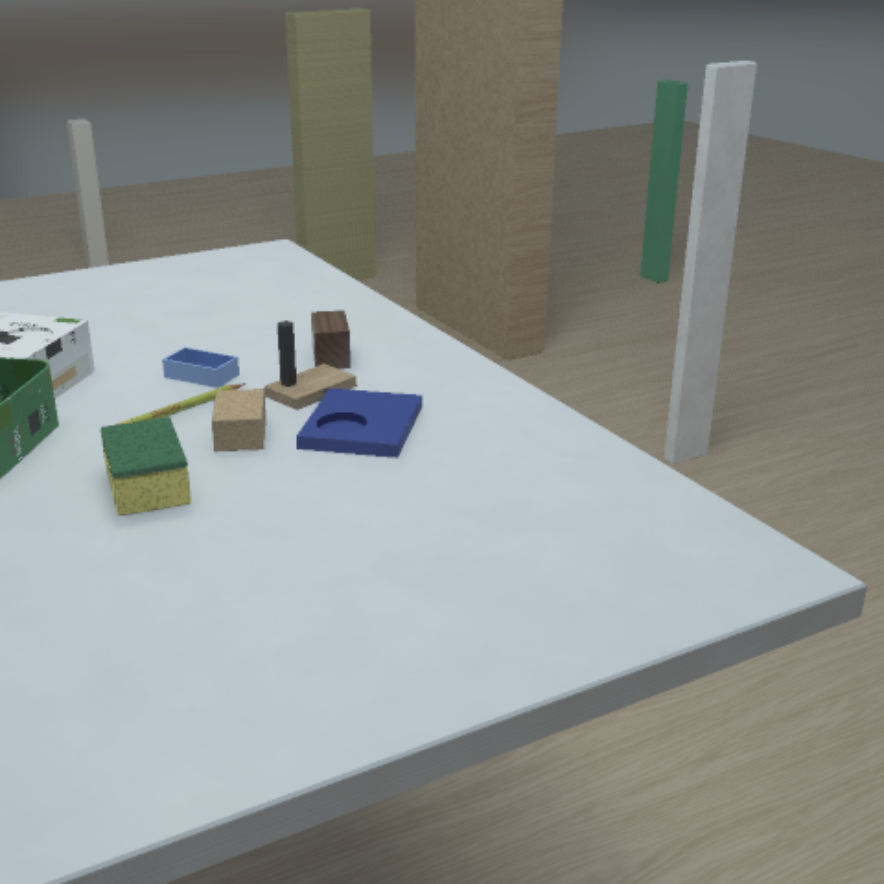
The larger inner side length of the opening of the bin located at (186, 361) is 6 centimeters.
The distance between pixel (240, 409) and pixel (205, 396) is 10 centimeters.
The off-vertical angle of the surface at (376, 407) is 90°.
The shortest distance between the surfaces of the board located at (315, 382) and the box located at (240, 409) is 3 centimeters.
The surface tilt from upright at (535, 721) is 0°.
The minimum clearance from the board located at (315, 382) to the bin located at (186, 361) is 5 centimeters.
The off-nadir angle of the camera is 64°.
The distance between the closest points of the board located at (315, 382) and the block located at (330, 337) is 1 centimeter.
